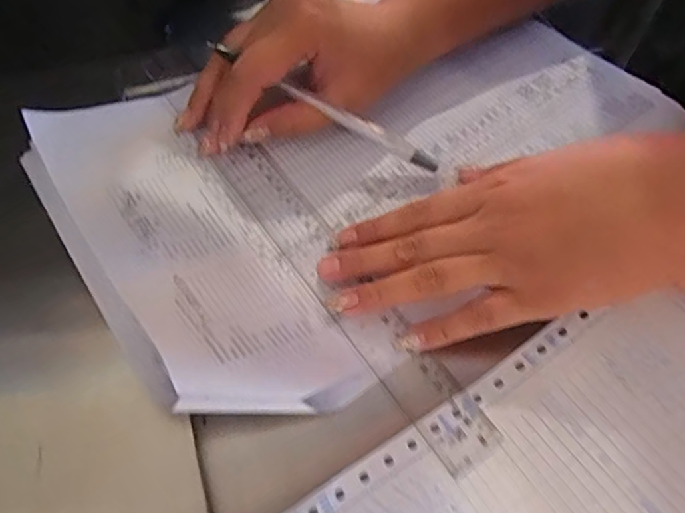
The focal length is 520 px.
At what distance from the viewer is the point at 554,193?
0.735ft

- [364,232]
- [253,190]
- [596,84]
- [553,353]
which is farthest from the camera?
[596,84]

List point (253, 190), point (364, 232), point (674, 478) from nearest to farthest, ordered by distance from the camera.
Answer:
1. point (674, 478)
2. point (364, 232)
3. point (253, 190)

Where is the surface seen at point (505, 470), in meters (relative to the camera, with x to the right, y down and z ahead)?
(0.071, 0.093, 0.227)

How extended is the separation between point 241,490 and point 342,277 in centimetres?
10.7

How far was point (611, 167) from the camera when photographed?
217 mm

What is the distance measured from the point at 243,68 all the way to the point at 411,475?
0.213 m

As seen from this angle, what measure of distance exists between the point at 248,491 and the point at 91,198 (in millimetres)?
164

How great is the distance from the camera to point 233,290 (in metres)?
0.254

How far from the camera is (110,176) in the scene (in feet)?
0.919

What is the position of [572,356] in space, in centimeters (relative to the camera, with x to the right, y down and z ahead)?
(10.5, 4.6, 23.9)

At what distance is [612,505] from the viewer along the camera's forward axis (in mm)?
212

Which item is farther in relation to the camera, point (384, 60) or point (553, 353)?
point (384, 60)

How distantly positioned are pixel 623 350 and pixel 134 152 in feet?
0.885

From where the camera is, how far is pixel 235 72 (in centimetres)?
27.1

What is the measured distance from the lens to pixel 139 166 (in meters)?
0.291

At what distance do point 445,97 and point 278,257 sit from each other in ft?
0.516

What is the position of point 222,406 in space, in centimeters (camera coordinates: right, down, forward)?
(-5.0, 6.2, 21.6)

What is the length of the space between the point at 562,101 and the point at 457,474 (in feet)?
0.773

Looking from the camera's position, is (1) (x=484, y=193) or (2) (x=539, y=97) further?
(2) (x=539, y=97)

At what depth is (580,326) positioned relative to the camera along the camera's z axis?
24.3 centimetres

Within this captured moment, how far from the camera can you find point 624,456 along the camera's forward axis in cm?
21.7
